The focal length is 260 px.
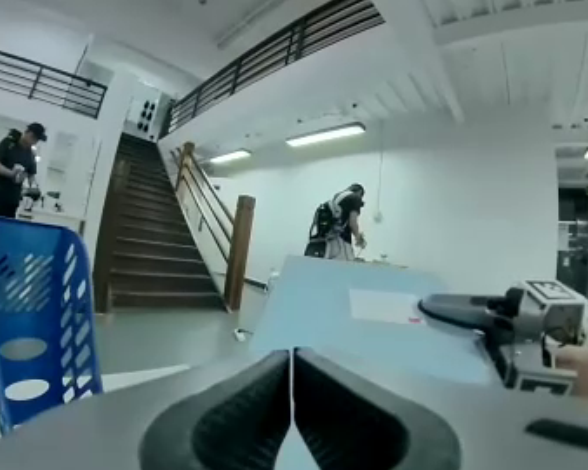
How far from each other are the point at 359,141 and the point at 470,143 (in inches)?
56.14

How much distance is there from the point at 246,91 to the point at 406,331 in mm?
3616

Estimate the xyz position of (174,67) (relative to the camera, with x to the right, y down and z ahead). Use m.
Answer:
(-3.150, -4.422, 5.749)

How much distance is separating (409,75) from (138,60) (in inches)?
267.83

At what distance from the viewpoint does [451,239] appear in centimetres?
254.0

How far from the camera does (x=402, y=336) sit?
25.6cm

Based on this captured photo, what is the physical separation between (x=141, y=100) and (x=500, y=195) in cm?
875.0

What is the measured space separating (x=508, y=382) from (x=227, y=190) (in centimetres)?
536.9

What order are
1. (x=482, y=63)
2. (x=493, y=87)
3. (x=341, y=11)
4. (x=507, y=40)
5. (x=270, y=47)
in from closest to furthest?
(x=507, y=40)
(x=482, y=63)
(x=493, y=87)
(x=341, y=11)
(x=270, y=47)

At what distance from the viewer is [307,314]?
28.6cm

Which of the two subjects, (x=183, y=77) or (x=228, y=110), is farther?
(x=183, y=77)

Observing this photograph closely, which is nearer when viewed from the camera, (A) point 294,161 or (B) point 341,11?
(B) point 341,11

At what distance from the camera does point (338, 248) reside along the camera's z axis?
8.006 feet

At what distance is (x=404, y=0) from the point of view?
1.226 metres

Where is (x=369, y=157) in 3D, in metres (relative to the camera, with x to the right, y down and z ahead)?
(0.994, -1.006, 3.259)

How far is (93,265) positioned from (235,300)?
1.475 meters

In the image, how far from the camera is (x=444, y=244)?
2.582 metres

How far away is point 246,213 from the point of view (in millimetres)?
2843

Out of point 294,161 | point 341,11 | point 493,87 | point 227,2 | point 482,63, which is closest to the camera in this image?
point 482,63

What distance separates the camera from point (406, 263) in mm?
2838

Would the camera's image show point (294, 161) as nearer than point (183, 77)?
Yes

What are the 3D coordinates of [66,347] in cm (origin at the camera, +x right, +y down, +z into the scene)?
(-23.6, 12.2, 21.2)

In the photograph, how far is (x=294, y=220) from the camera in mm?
3961
